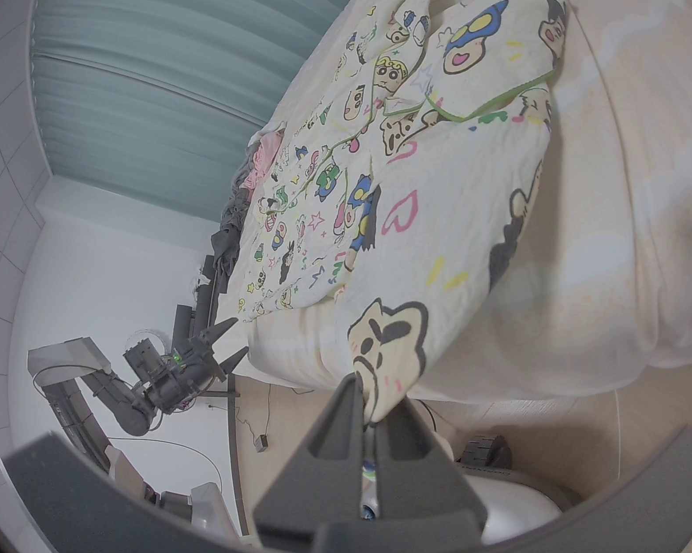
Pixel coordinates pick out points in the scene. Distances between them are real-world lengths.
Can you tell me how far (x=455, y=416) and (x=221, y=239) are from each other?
3.222 ft

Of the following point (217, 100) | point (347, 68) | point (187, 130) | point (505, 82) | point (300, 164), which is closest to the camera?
point (505, 82)

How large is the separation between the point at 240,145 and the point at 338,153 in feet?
6.374

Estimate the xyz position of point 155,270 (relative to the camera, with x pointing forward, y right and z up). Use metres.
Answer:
(2.125, -2.122, 0.019)

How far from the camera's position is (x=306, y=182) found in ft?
1.055

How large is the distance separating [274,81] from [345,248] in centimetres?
172.0

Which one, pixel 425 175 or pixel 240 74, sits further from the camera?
pixel 240 74

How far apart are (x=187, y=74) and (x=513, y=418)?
232.7 cm

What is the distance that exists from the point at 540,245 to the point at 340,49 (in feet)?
2.095

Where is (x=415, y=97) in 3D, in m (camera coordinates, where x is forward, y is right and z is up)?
(0.155, 0.059, 0.153)

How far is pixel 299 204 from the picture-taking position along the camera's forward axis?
334 millimetres

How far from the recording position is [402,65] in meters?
0.163

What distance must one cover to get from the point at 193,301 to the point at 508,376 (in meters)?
2.908

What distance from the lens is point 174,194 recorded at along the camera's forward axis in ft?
6.836

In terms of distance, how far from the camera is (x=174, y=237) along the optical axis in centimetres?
228.4

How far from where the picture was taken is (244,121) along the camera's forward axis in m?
1.463

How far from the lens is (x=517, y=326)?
84mm

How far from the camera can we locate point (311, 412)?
41.55 inches

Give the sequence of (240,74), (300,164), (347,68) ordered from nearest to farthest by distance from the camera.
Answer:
(347,68) → (300,164) → (240,74)

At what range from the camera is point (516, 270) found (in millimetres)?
83

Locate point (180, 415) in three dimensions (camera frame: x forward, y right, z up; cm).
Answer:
(197.3, -178.7, -153.1)

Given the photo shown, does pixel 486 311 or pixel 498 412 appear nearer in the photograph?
pixel 486 311
